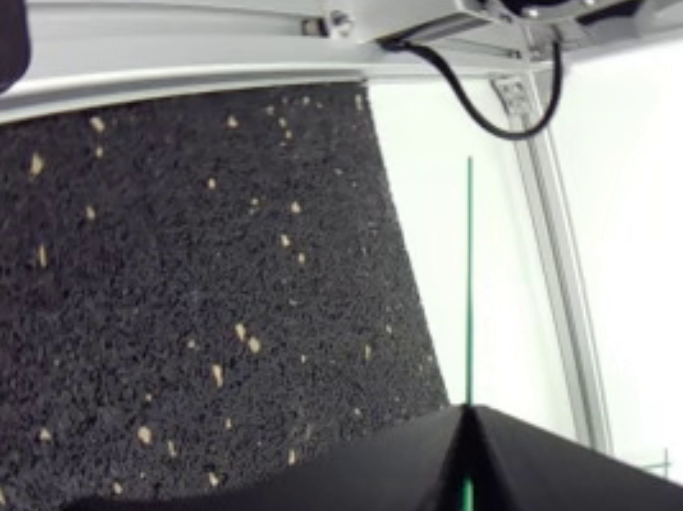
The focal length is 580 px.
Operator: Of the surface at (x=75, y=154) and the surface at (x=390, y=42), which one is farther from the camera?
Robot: The surface at (x=390, y=42)
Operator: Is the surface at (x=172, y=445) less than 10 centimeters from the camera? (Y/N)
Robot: N
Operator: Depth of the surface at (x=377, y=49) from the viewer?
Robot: 28.9 centimeters
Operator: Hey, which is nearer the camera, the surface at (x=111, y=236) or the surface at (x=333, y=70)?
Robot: The surface at (x=111, y=236)
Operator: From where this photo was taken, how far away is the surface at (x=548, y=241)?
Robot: 64.4 centimeters
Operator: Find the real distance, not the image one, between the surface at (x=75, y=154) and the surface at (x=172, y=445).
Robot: 9.6 centimeters
